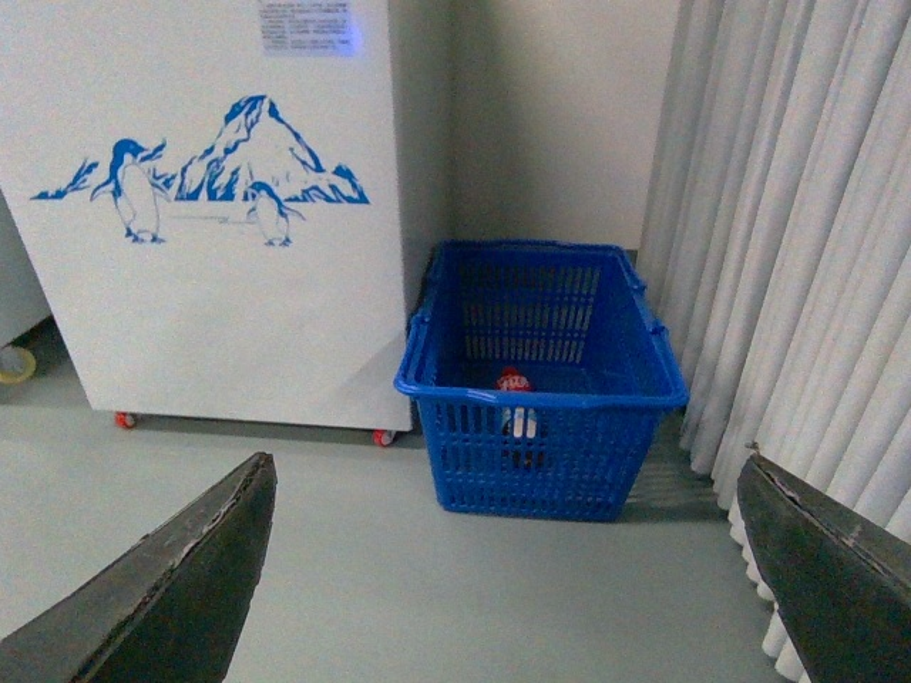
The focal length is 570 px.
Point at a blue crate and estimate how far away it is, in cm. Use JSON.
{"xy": [558, 312], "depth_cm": 103.1}
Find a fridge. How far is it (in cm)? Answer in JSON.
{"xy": [222, 167], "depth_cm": 68.2}
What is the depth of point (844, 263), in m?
0.534
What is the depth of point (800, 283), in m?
0.606
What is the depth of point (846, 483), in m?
0.542
